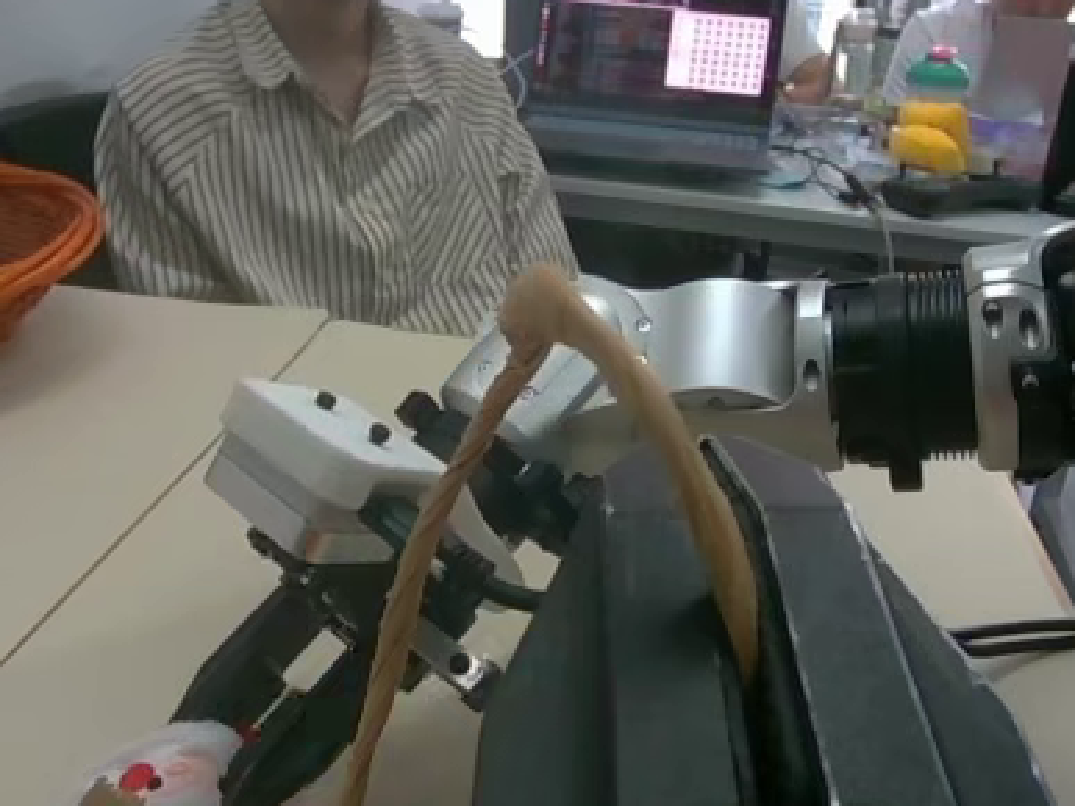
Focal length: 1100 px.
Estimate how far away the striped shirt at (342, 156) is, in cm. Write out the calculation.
True span ≈ 39.1 cm
Endpoints: (105, 125), (548, 184)
Span in pixels = √((548 − 105)² + (184 − 125)²) = 447 px
Depth = focal length × true span ÷ span in pixels = 1100 × 39.1 ÷ 447 = 96.2 cm
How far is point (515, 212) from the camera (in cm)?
103.2
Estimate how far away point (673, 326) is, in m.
0.32
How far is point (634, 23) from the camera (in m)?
1.33
